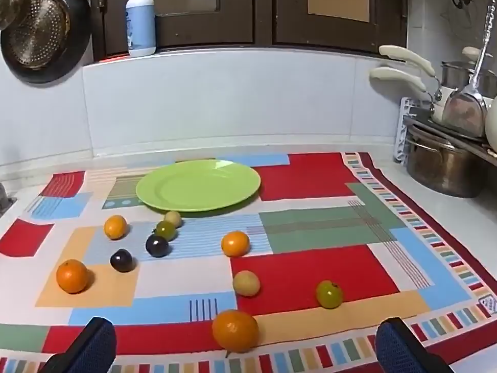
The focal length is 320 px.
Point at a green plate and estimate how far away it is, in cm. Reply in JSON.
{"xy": [186, 186], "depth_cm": 56.6}
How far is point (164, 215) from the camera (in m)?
0.48
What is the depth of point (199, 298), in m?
0.33
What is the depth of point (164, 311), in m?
0.31
